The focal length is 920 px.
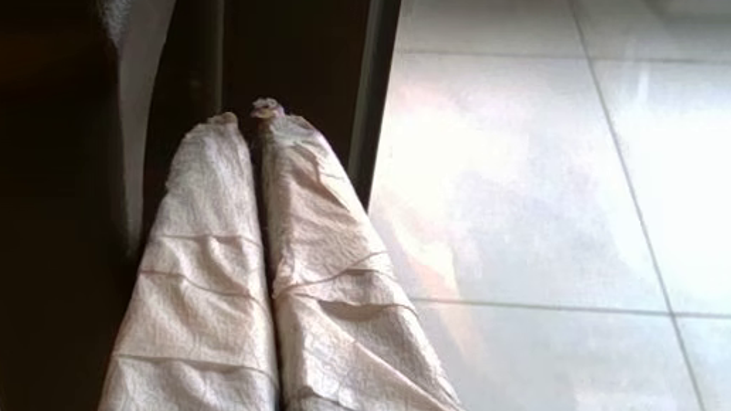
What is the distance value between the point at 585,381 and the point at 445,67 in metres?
0.702

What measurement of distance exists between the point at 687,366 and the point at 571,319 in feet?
0.546

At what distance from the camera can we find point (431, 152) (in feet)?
5.596

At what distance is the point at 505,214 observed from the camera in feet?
5.349

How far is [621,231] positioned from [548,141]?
22.3 centimetres

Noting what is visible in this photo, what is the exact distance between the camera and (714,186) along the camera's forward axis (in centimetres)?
171.7

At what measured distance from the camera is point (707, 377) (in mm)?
1445

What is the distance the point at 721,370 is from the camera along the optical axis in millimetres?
1456

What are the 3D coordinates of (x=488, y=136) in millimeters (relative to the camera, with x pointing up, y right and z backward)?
(124, 210, -1748)

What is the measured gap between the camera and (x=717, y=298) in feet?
5.098

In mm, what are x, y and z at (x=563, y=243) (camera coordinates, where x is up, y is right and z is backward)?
(-62, 309, -1602)

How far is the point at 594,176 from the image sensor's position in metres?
1.705

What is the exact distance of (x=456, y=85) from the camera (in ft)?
6.009

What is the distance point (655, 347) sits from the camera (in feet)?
4.825

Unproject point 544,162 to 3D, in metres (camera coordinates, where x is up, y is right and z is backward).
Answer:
(0.075, 0.302, -1.718)
